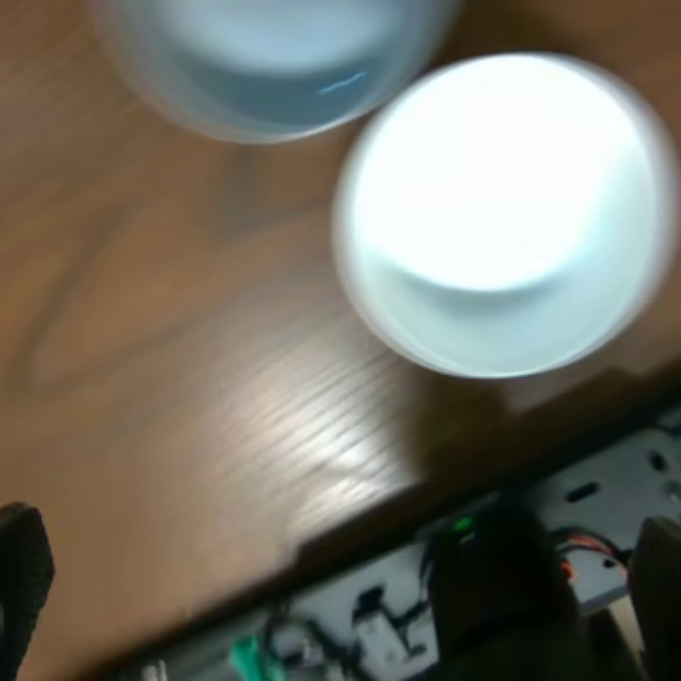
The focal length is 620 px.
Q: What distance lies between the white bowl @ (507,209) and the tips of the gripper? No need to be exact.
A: about 21 centimeters
